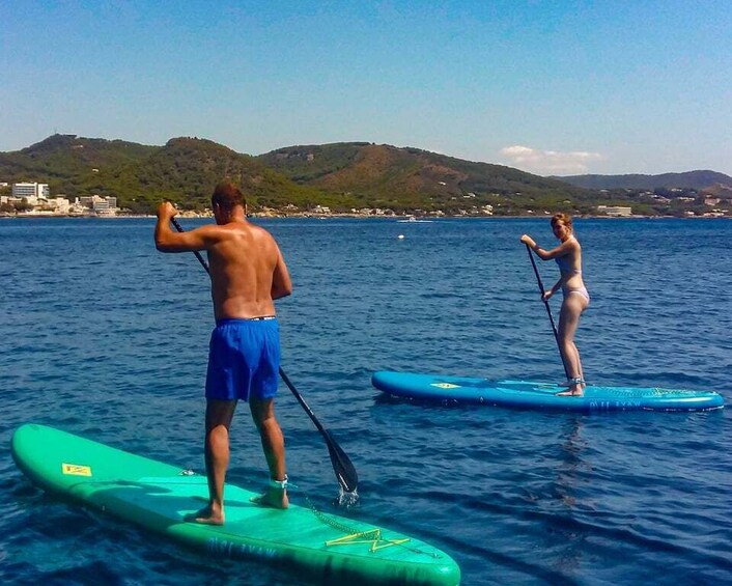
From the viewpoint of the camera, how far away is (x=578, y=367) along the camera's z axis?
1223 cm

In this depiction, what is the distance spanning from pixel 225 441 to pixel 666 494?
4.88 meters

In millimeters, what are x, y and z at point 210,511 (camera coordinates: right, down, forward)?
(-1324, 1869, 7000)

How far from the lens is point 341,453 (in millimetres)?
8219

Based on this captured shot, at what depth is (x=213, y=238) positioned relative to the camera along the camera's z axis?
21.4 feet

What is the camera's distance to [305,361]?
651 inches

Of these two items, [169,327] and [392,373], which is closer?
[392,373]

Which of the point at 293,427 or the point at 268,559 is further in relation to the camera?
the point at 293,427

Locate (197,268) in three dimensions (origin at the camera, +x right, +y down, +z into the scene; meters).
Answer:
(-10.22, -1.51, 49.69)

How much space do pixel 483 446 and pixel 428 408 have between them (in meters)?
2.03

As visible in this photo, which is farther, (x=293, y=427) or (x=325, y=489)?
(x=293, y=427)

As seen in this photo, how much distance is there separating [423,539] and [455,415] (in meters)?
4.47

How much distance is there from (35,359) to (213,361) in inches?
453

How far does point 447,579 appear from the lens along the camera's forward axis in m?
6.12

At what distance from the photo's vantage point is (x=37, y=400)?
13.0 m

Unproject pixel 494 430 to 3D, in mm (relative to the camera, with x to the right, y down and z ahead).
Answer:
(1736, 1870, 11109)

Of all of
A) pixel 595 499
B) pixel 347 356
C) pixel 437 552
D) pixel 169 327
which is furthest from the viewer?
pixel 169 327

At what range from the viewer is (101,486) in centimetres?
789

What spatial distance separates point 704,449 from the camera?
10352mm

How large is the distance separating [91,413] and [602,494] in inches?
294

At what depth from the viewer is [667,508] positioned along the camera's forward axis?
328 inches

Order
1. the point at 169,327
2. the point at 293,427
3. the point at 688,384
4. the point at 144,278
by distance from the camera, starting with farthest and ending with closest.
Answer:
the point at 144,278 > the point at 169,327 > the point at 688,384 > the point at 293,427

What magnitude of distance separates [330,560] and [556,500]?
3.12 m
